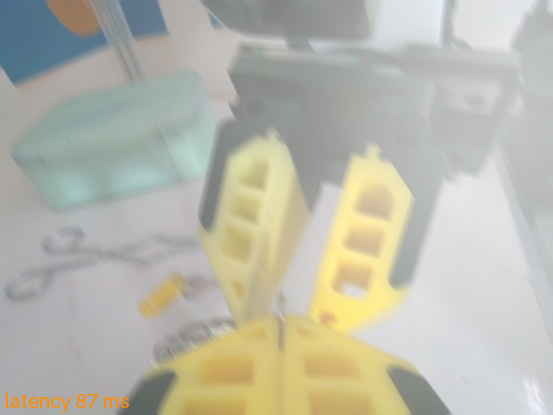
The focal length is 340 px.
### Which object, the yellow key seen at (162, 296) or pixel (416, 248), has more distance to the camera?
The yellow key seen at (162, 296)

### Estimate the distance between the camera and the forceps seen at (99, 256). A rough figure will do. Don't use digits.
Thirty-seven centimetres

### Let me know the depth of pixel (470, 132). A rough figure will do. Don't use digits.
Twelve centimetres

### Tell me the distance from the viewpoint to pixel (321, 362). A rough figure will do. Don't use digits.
Seven centimetres

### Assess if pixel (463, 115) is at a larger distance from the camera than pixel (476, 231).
No

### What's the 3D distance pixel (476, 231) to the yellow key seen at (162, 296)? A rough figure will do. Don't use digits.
Thirty centimetres

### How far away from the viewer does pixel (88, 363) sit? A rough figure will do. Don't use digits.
Twenty-seven centimetres

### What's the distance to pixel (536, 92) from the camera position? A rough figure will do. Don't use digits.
Thirty-one centimetres

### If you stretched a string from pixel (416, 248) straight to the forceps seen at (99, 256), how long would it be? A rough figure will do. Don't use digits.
Thirty-seven centimetres

